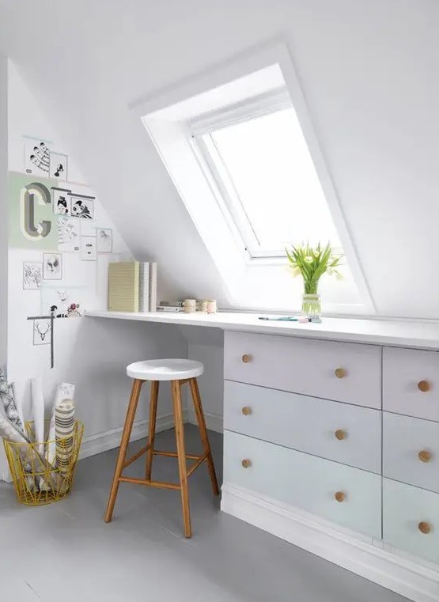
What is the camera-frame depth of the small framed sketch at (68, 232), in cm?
275.2
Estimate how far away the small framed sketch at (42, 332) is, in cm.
267.0
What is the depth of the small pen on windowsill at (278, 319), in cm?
230.1
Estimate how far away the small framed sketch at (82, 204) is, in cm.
282.0
